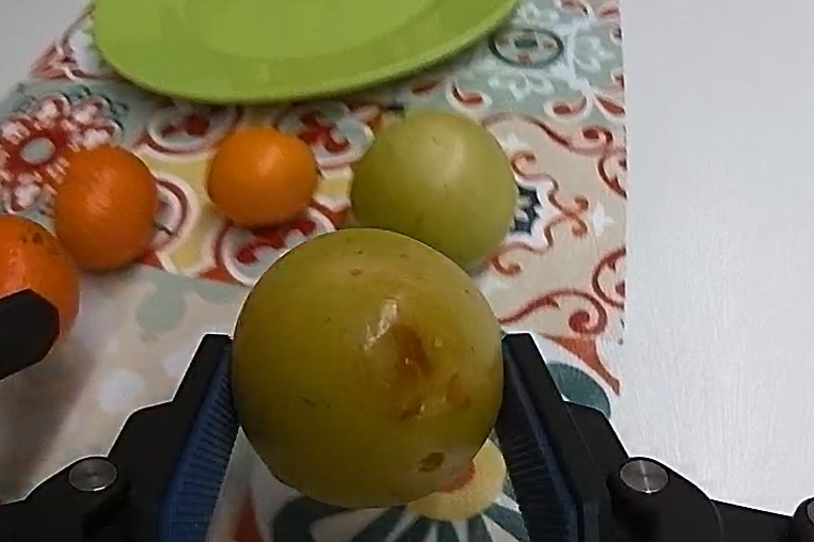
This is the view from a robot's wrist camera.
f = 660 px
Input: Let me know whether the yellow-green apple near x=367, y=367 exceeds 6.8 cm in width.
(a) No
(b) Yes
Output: (a) No
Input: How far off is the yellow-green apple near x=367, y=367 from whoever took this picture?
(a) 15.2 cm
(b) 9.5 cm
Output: (b) 9.5 cm
